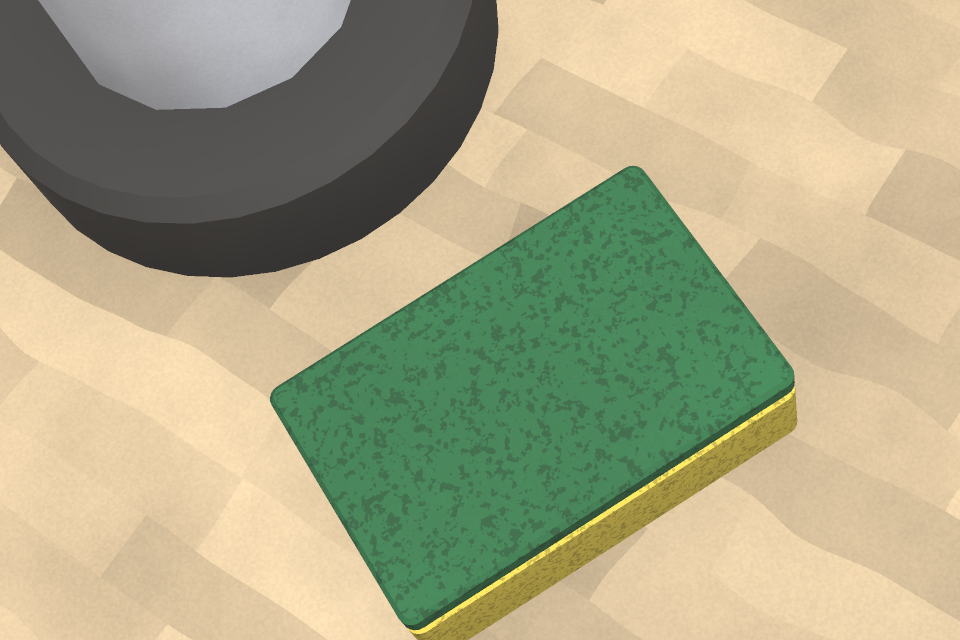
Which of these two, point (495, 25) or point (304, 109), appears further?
point (495, 25)

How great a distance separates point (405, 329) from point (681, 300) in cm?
5.4

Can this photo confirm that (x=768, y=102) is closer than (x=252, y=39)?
No

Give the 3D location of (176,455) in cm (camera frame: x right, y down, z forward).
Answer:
(-6.4, 2.9, 39.7)

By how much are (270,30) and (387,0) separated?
0.100ft

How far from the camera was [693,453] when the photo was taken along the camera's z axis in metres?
0.351

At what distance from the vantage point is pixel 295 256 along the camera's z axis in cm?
40.1

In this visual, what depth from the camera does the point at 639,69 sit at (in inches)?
16.25

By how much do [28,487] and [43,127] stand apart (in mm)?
76

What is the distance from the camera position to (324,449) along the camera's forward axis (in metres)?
0.360

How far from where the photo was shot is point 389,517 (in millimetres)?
352

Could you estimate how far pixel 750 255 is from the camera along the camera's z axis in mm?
391

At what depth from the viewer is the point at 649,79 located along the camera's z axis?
411mm

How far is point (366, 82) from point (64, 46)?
6.8 cm

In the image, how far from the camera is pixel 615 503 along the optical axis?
1.148ft

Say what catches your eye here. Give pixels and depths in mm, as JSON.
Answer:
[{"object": "sponge", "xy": [538, 408], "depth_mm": 355}]

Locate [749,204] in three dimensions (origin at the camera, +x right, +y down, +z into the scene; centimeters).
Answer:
(5.7, -2.4, 39.6)

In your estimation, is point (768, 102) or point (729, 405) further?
point (768, 102)
